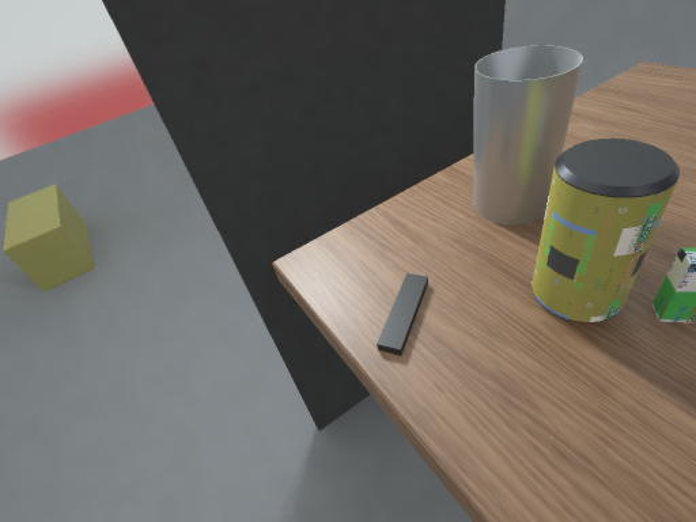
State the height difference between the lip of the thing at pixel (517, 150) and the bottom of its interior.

5 in.

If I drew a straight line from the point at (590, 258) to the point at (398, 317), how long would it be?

6 in.

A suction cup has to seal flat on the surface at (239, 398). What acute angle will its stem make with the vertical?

0°.

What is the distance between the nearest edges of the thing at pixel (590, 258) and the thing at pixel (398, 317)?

3 in.

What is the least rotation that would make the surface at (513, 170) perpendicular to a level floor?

2°.

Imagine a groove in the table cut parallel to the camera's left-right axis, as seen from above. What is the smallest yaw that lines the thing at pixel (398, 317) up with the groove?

67°.

